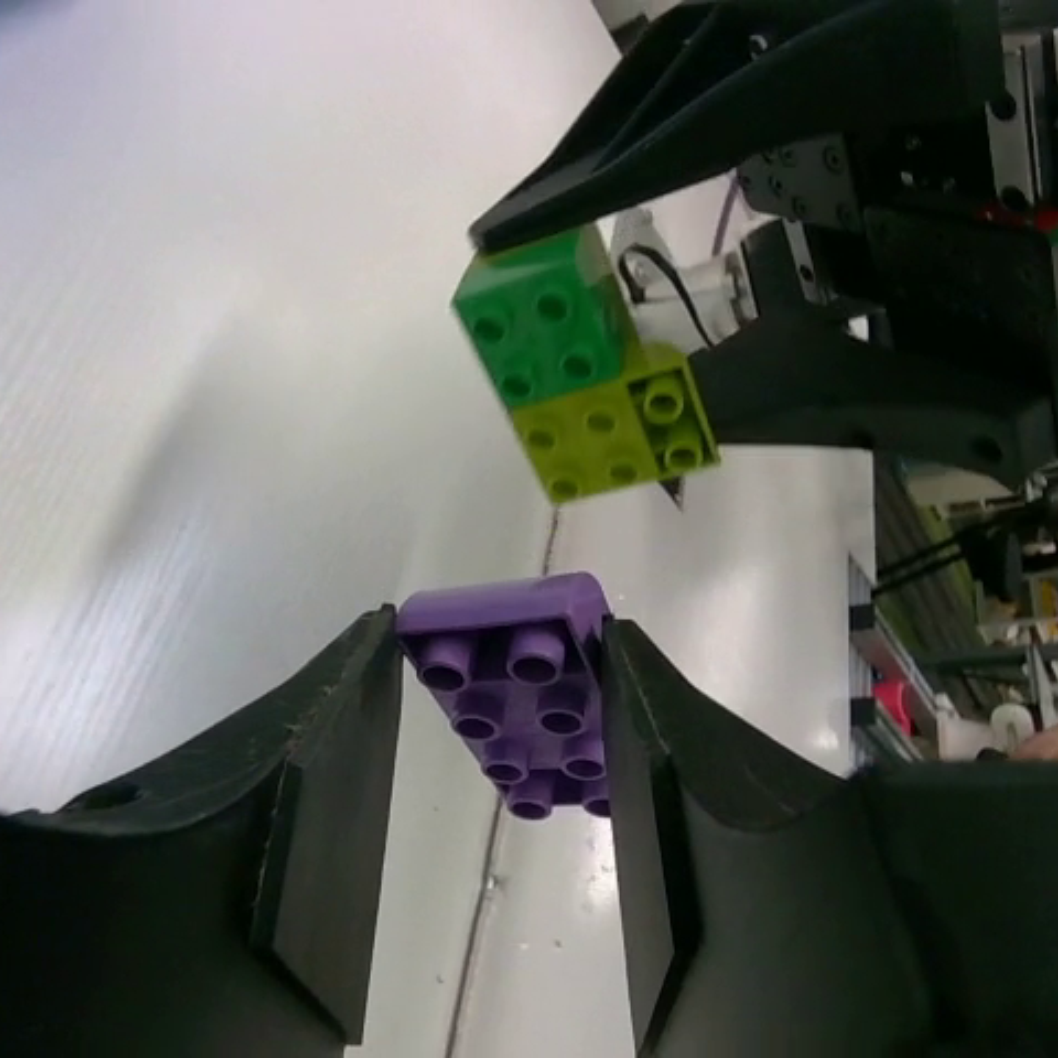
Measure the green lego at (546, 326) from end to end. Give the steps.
Actual size: about 3.6 cm
Endpoints: (520, 247), (568, 391)
Apparent size = sqrt((568 - 520)^2 + (391 - 247)^2) = 152 px
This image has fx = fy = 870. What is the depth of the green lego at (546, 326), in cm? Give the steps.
Depth = focal length * actual size / apparent size = 870 * 3.6 / 152 = 20.6 cm
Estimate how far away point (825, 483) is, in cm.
93.1
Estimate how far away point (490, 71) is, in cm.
51.2
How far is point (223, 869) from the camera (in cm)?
6.3
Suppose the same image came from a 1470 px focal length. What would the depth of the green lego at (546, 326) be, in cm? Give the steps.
Depth = focal length * actual size / apparent size = 1470 * 3.6 / 152 = 34.8 cm
